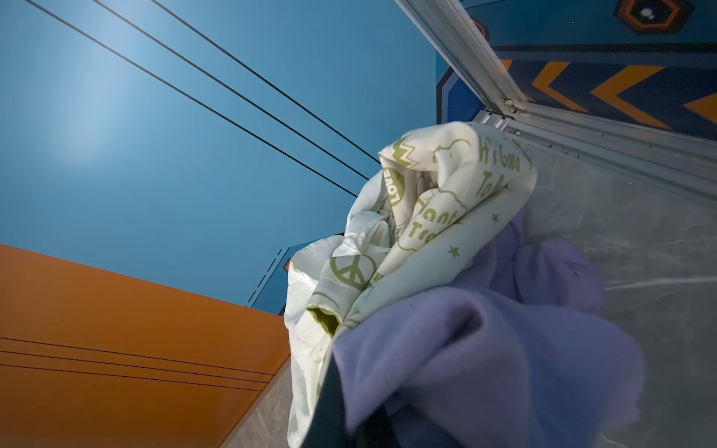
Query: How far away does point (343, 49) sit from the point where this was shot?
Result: 35.7 cm from the camera.
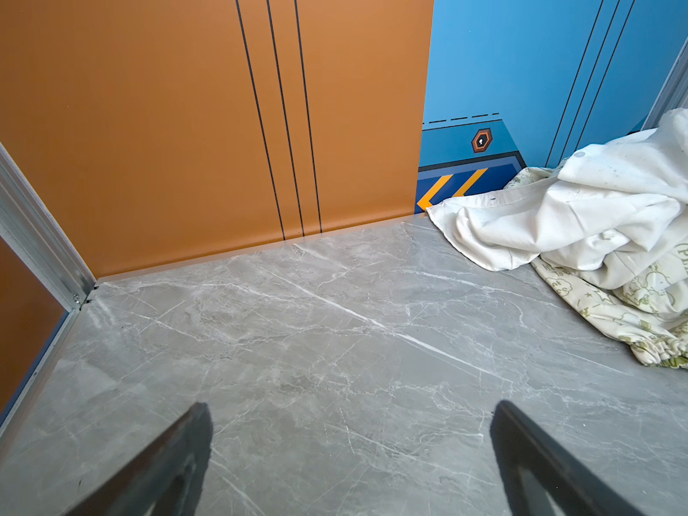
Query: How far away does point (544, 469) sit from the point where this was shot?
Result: 7.0 cm from the camera.
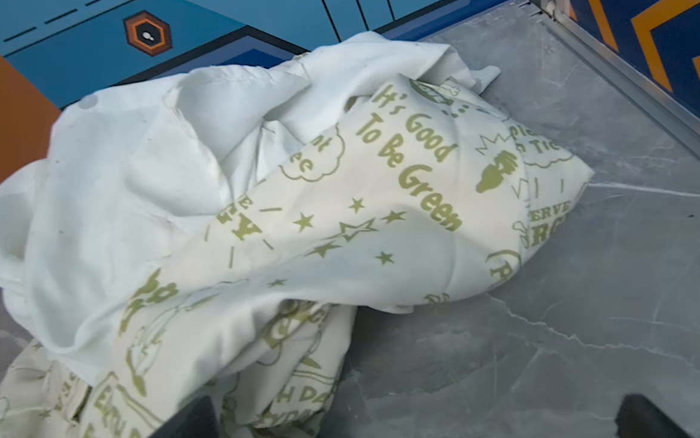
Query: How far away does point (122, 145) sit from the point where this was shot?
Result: 28.8 cm from the camera.
